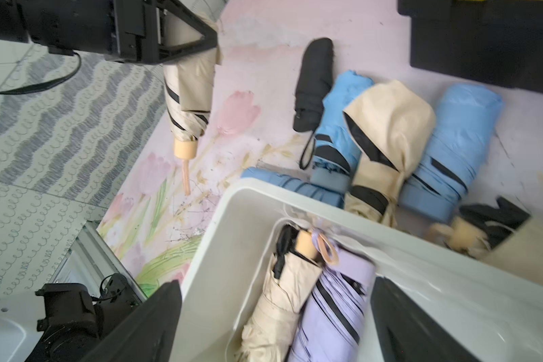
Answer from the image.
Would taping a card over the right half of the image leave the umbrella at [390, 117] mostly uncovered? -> no
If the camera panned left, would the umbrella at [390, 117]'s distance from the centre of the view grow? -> yes
